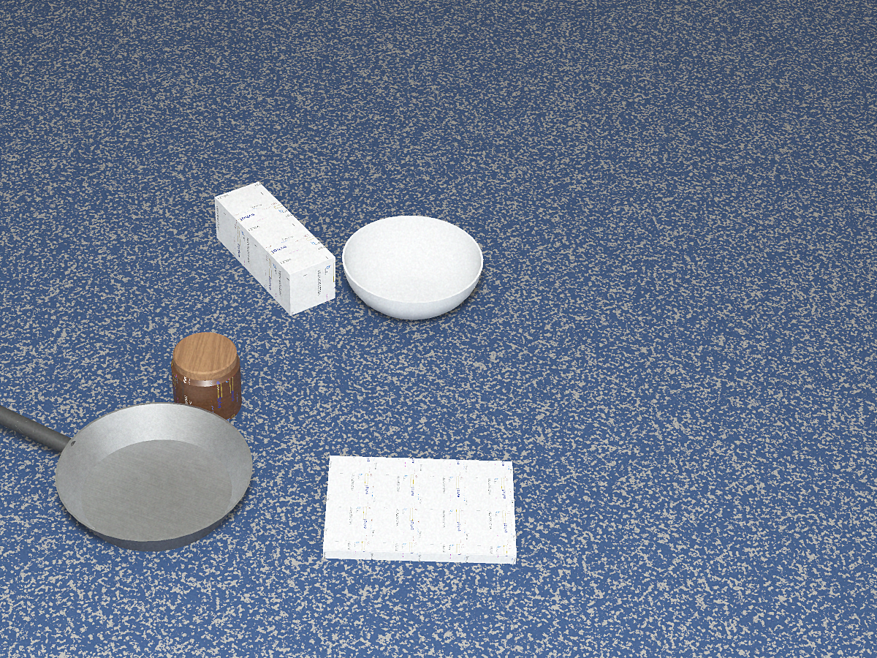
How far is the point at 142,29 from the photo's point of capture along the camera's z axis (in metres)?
2.92

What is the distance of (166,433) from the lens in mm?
2146

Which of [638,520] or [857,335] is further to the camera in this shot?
[857,335]

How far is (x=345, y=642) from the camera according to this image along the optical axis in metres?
1.92

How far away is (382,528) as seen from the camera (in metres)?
2.03

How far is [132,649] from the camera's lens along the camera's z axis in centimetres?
189.5

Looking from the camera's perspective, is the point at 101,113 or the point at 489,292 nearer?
the point at 489,292

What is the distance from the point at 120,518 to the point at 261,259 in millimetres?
485

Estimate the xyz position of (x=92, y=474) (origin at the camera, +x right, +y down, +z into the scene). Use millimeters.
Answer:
(-435, 182, 2096)

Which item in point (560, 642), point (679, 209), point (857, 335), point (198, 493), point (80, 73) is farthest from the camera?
point (80, 73)

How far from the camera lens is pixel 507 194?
8.519 ft

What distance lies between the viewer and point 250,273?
241.9 cm

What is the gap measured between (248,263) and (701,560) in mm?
801

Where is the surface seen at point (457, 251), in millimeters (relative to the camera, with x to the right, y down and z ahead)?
(27, -113, 2417)

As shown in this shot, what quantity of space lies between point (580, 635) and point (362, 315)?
62.7 centimetres

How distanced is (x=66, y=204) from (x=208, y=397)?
552mm

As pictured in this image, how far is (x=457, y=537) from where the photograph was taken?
2025 mm

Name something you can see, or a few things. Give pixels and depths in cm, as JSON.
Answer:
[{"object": "jar", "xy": [207, 373], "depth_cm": 211.3}, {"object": "pan", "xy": [147, 472], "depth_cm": 210.2}]
